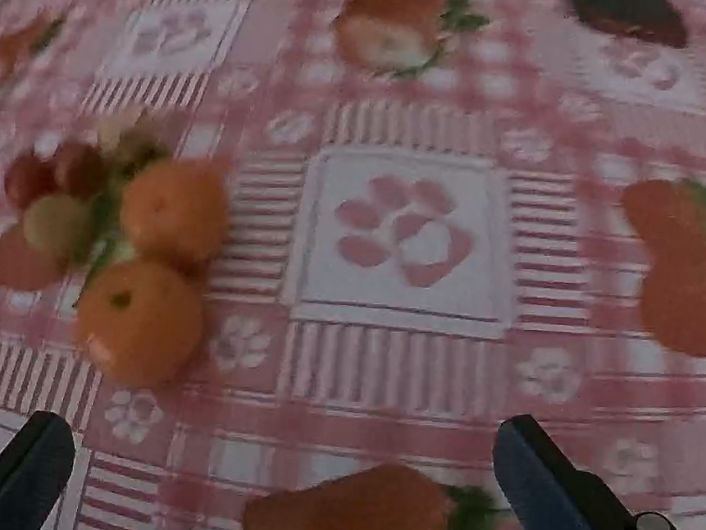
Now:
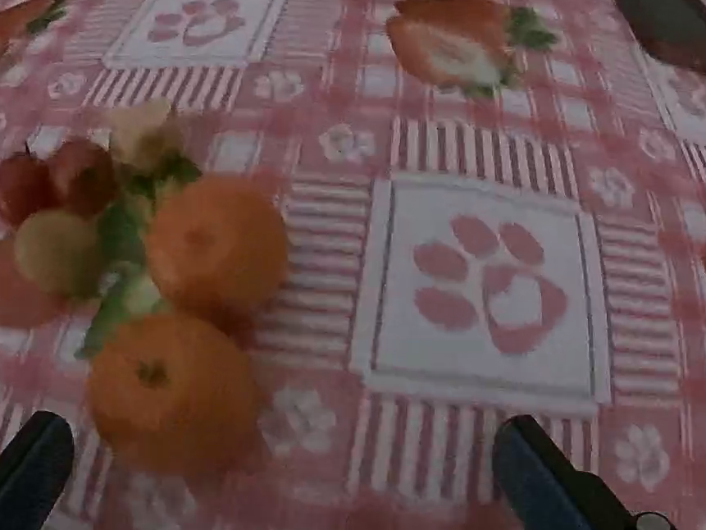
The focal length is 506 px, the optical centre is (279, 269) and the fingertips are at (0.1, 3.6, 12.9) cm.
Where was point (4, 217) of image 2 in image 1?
[16, 205]
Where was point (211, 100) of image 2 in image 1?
[181, 100]
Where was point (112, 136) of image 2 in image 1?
[99, 135]
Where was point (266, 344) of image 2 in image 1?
[216, 287]
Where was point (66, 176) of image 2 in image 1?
[64, 169]
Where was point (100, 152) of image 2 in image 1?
[90, 148]
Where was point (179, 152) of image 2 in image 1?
[152, 145]
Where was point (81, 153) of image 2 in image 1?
[76, 150]
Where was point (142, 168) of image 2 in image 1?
[122, 160]
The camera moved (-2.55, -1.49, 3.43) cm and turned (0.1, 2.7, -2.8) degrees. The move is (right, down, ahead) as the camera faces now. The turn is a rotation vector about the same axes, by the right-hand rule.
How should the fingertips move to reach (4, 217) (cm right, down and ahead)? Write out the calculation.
Same point in image 1: (16, 205)
Lens distortion: too large to triangulate
Depth ≈ 15.4 cm
Right of the camera ≈ -9.4 cm
Down from the camera ≈ -1.8 cm
From the fingertips = (right, down, depth) - fingertips = (-9.4, -1.8, 15.4) - (0.1, 3.6, 12.9) = (-9.5, -5.4, 2.5) cm
Between the fingers? no
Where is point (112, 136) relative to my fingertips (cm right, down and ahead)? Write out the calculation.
Same point in image 1: (99, 135)
Lens distortion: too large to triangulate
Depth ≈ 15.3 cm
Right of the camera ≈ -5.4 cm
Down from the camera ≈ -4.3 cm
From the fingertips = (right, down, depth) - fingertips = (-5.4, -4.3, 15.3) - (0.1, 3.6, 12.9) = (-5.5, -7.9, 2.4) cm
Between the fingers? no
